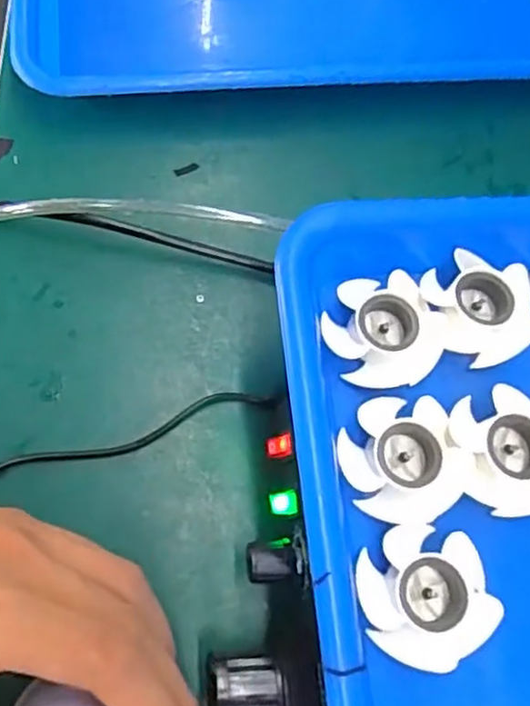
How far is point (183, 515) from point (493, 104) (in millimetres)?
281

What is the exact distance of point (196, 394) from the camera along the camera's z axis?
32.5 cm

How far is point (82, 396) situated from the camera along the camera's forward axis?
320 millimetres

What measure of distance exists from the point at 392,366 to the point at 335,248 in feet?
0.165

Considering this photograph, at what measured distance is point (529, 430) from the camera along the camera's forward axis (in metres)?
0.257

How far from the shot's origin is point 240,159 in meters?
0.370

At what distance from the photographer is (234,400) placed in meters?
0.327

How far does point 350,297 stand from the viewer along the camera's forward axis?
26.1 cm

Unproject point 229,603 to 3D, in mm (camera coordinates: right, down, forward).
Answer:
(-17, 108, 301)

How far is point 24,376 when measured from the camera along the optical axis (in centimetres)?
31.7

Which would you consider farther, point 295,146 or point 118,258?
point 295,146

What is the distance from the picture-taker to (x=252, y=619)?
30.2cm

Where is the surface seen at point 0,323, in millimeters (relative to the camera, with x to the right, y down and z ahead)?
(-130, -15, 320)

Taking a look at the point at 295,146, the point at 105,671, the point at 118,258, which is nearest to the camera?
the point at 105,671

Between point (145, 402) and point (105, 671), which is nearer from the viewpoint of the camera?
point (105, 671)

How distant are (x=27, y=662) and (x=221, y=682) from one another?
0.331 ft

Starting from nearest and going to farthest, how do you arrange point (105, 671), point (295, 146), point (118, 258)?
point (105, 671) → point (118, 258) → point (295, 146)

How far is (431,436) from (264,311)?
121 mm

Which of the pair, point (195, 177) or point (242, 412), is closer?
point (242, 412)

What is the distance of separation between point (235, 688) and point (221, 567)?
55 mm

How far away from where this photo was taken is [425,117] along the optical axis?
38.9 cm

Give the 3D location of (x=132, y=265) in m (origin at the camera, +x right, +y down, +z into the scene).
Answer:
(-0.069, -0.044, 0.338)

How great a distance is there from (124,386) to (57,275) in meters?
0.065
